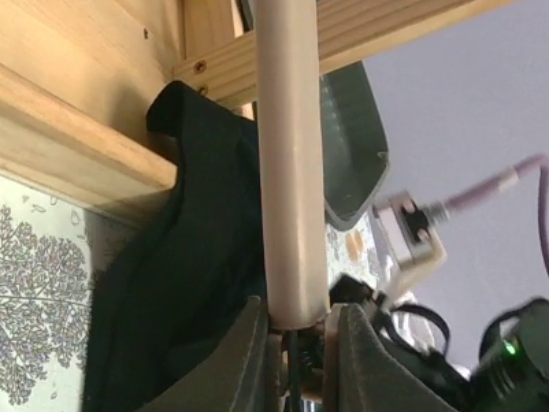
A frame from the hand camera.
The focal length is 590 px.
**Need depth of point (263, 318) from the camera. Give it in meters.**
0.126

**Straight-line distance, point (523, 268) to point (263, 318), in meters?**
0.780

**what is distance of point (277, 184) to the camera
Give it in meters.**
0.127

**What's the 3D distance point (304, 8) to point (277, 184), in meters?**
0.038

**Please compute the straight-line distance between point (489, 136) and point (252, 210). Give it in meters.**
0.606

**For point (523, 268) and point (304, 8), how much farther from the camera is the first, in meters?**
0.686

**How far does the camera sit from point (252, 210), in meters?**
0.360

